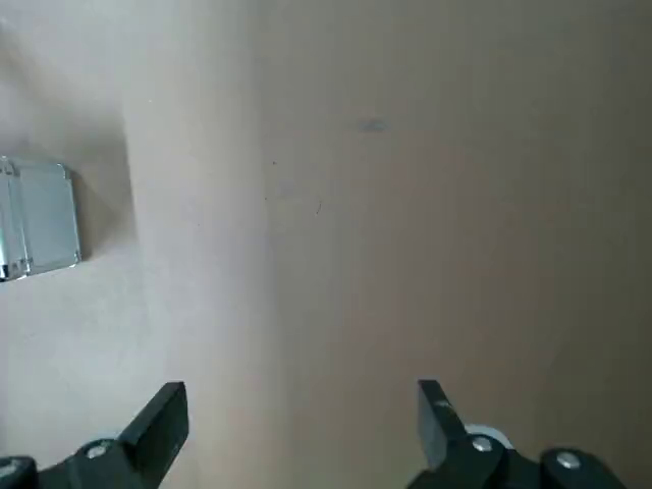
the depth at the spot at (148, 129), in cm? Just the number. 61.4
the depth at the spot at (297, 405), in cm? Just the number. 66.0
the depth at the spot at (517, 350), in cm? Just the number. 64.0
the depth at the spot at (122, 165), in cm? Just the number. 62.2
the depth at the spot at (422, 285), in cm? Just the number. 63.2
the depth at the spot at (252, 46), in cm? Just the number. 59.3
